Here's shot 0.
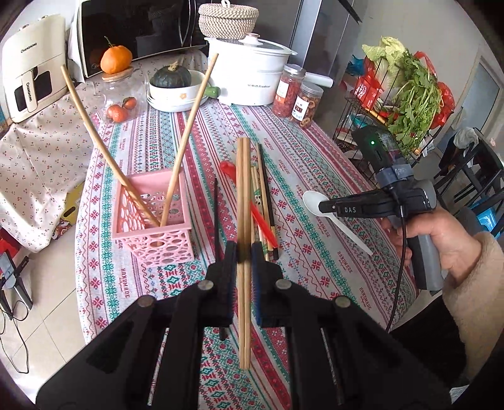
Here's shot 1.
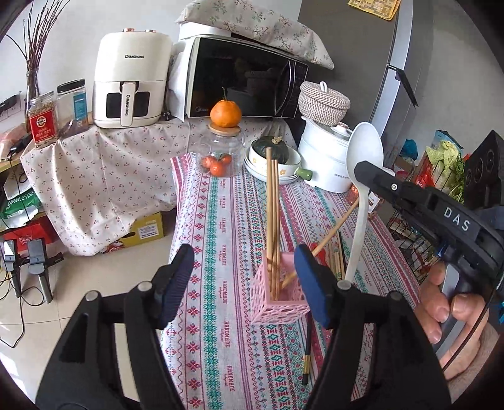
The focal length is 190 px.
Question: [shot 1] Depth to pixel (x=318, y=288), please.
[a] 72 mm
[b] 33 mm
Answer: [a] 72 mm

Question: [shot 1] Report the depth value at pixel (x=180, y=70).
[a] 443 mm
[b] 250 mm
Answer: [a] 443 mm

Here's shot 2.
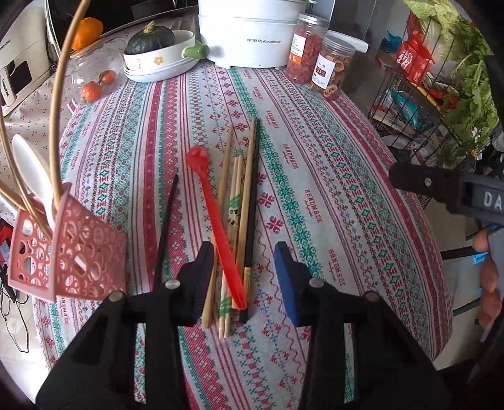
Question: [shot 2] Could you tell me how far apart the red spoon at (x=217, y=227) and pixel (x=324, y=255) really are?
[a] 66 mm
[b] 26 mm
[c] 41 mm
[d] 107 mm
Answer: [d] 107 mm

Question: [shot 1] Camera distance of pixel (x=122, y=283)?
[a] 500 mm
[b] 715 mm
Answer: [a] 500 mm

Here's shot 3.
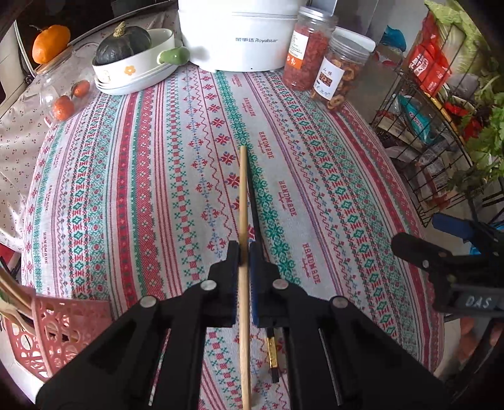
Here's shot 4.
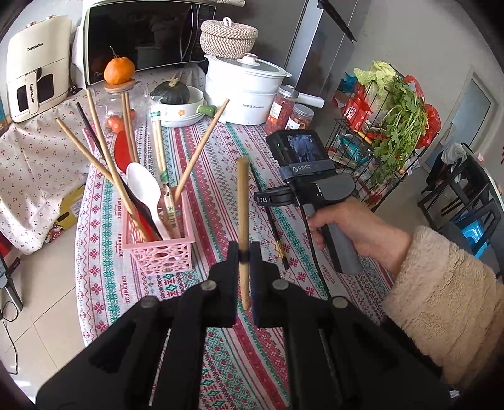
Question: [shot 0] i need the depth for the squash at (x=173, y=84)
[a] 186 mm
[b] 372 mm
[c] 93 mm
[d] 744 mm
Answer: [b] 372 mm

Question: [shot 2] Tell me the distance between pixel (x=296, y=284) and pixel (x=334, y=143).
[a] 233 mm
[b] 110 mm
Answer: [a] 233 mm

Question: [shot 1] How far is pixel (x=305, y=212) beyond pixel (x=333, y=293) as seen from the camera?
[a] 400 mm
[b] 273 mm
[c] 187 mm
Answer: [a] 400 mm

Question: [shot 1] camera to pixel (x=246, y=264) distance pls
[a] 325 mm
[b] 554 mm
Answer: [a] 325 mm

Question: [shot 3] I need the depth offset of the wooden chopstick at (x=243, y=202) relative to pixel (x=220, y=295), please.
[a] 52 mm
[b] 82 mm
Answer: [b] 82 mm

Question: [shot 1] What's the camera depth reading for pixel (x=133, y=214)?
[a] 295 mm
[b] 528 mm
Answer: [b] 528 mm

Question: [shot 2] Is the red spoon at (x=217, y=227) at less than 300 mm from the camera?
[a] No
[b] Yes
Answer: [b] Yes

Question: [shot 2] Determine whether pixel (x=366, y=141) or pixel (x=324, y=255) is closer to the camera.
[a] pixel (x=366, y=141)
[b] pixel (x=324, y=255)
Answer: [b] pixel (x=324, y=255)

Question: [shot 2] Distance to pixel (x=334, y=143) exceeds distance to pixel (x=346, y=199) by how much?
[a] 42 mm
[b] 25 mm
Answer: [a] 42 mm

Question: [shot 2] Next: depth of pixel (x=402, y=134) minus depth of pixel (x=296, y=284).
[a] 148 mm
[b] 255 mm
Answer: [b] 255 mm

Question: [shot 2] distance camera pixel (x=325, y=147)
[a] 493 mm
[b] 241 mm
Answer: [b] 241 mm

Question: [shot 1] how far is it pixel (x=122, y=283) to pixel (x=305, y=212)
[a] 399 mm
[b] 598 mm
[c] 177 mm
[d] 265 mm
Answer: [b] 598 mm

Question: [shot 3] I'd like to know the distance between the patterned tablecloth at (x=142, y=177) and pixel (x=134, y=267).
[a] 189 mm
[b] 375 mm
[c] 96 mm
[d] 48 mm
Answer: [c] 96 mm

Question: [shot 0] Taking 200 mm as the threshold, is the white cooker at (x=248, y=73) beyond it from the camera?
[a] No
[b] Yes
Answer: [b] Yes

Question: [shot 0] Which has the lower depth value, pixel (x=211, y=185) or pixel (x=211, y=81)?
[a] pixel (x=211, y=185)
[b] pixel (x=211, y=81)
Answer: [a] pixel (x=211, y=185)

